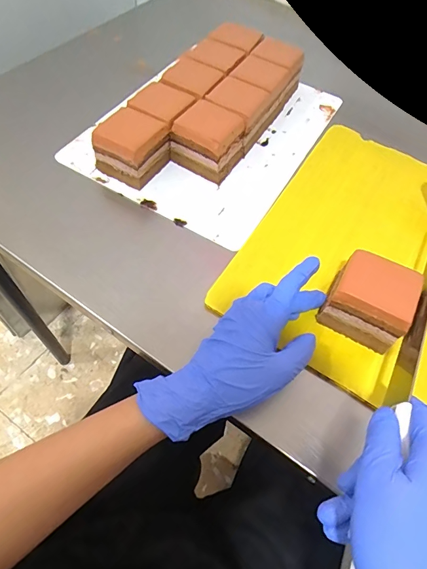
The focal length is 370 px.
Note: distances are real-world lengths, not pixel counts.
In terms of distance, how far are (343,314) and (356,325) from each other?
0.046 ft

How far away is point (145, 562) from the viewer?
33.5cm

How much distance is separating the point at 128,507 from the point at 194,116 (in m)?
0.410

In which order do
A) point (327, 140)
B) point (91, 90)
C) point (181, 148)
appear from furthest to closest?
1. point (91, 90)
2. point (327, 140)
3. point (181, 148)

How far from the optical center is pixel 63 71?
0.574 metres

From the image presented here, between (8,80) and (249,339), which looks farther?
(8,80)

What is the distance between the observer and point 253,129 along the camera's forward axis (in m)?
0.439

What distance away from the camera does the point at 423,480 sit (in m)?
0.187

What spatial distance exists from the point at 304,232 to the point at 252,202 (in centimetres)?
6.8

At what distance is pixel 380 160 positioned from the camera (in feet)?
1.530

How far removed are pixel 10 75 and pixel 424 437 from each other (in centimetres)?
63.0

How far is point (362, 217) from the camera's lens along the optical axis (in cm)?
42.1

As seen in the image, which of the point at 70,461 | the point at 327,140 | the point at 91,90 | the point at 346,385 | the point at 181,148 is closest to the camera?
the point at 70,461

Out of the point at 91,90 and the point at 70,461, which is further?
the point at 91,90

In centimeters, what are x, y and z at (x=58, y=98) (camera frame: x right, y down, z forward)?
(-25.4, -30.5, 60.5)

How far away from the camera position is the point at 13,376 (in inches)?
40.43

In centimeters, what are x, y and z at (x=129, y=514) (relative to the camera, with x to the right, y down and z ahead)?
(-8.3, 22.6, 36.3)

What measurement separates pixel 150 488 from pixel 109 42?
646mm

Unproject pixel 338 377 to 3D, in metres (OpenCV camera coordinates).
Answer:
(0.108, 0.080, 0.319)

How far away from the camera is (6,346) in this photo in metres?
1.064

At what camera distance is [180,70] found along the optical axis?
0.424 metres

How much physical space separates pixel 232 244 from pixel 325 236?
4.08 inches

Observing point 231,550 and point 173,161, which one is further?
point 173,161
